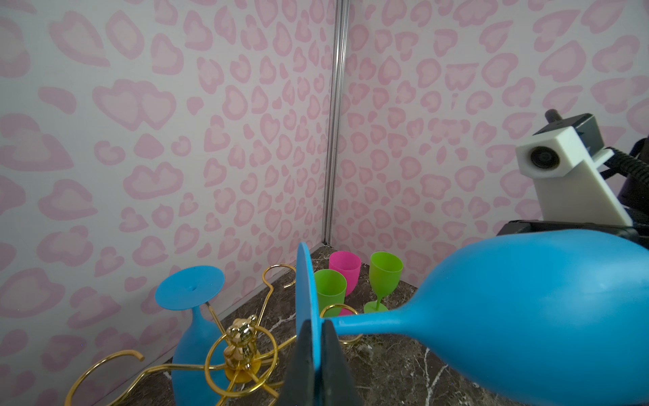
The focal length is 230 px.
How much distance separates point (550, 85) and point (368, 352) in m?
0.734

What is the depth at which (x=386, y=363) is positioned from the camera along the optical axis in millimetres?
526

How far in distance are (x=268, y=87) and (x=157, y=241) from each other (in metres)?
0.440

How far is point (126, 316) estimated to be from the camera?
17.96 inches

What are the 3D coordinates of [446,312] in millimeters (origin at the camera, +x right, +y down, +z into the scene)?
(52, 41, 90)

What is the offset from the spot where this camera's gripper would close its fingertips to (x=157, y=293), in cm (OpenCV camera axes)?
(-18.4, 4.8, 17.1)

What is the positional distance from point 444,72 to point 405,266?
610 mm

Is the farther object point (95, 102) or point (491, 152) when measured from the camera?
point (491, 152)

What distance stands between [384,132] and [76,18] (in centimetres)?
74.0

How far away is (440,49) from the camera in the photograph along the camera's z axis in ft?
2.095

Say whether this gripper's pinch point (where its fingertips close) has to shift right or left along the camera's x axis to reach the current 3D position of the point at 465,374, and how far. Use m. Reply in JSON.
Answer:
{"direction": "right", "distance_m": 0.060}

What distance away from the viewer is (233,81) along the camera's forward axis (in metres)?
0.534

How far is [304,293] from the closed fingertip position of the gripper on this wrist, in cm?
1.7

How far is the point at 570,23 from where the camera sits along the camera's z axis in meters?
0.496

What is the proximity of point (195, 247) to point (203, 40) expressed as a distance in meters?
0.422

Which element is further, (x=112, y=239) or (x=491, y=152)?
(x=491, y=152)

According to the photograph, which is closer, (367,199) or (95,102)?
(95,102)

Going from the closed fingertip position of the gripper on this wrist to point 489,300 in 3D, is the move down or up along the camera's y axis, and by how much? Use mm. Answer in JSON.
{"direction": "up", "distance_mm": 17}

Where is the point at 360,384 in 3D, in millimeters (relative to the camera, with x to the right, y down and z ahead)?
(97, 361, 483)

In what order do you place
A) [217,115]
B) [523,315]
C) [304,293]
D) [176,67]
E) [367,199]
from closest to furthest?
[523,315], [304,293], [176,67], [217,115], [367,199]

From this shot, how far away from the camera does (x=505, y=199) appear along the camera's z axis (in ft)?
2.088

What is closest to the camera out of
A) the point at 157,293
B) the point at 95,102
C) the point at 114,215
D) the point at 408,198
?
the point at 157,293

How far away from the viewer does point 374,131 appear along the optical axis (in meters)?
0.802

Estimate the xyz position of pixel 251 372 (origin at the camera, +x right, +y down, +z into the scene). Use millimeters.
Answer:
(-60, 150, 214)

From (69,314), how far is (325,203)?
29.90 inches

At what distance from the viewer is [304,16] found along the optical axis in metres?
0.653

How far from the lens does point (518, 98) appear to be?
1.876 feet
